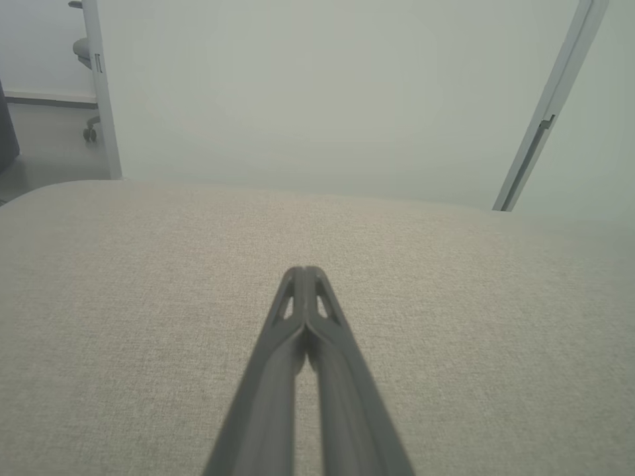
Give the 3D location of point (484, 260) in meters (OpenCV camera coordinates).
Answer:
(0.186, 0.025, 0.363)

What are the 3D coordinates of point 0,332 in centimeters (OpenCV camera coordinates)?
(-21.8, 6.5, 20.8)

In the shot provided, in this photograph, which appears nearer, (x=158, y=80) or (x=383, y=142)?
(x=158, y=80)

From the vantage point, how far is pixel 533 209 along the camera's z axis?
2.911 ft

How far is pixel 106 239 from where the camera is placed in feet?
1.031

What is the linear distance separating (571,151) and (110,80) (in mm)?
1069

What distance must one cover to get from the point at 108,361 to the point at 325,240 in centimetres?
22.6

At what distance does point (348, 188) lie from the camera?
2.665ft

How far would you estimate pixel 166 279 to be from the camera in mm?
272

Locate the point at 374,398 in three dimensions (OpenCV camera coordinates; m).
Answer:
(0.011, 0.030, 0.060)

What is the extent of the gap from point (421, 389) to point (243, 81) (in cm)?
66.1

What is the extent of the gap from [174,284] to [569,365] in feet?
1.057

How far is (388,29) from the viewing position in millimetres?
654

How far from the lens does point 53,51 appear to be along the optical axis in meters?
2.217

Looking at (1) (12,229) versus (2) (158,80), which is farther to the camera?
(2) (158,80)

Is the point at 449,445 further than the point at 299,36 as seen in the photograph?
No

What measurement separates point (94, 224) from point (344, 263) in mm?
266

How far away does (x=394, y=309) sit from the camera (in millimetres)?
275

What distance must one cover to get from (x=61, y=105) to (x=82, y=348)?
3.046 m

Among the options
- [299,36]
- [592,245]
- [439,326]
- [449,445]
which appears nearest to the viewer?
[449,445]

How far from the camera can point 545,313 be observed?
0.295 m

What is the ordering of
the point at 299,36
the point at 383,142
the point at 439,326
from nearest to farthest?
the point at 439,326 < the point at 299,36 < the point at 383,142

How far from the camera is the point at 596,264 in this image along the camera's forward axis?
39.8 cm
